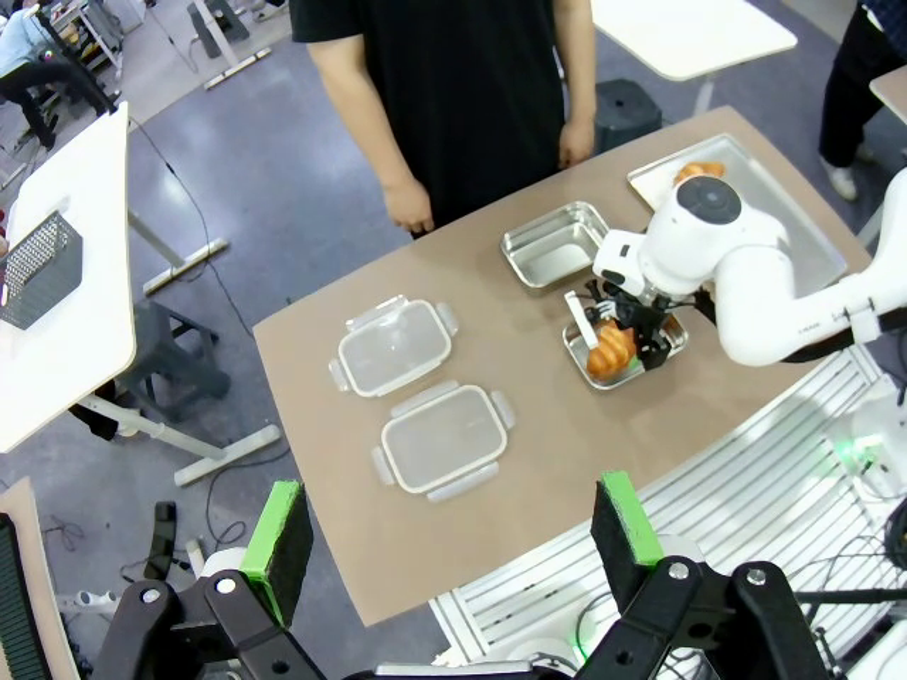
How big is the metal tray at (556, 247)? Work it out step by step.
Real size ~ 18.8 cm
Edges: (513, 269), (602, 220)
Size in pixels = sqrt((602 - 513)**2 + (269 - 220)**2) = 102 px
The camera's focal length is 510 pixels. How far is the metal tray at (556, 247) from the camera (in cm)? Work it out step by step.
Distance = focal length * real size / size in pixels = 510 * 18.8 / 102 = 94.0 cm
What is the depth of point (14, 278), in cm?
115.0
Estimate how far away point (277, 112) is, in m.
2.588
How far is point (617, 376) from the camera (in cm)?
81.3
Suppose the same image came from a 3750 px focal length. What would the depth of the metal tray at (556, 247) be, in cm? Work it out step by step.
Distance = focal length * real size / size in pixels = 3750 * 18.8 / 102 = 691.2 cm
